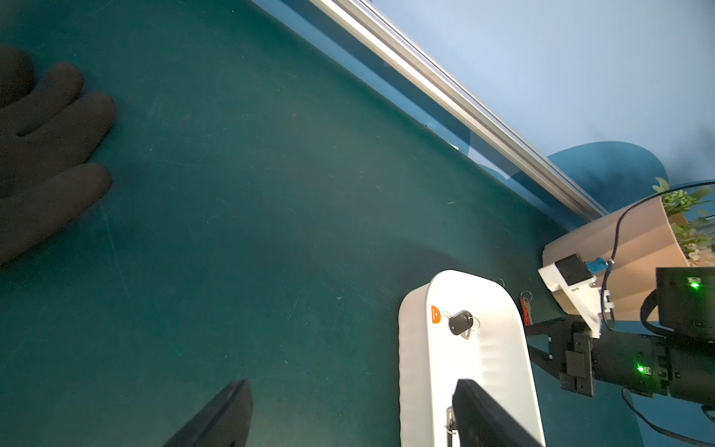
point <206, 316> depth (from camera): 21.0 centimeters
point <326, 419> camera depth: 23.0 centimeters
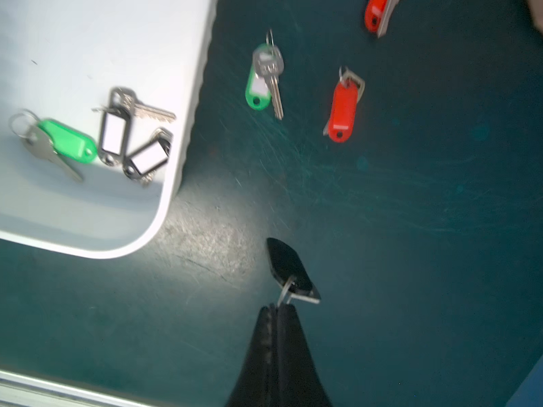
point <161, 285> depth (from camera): 23.2 centimeters
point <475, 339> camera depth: 29.1 centimeters
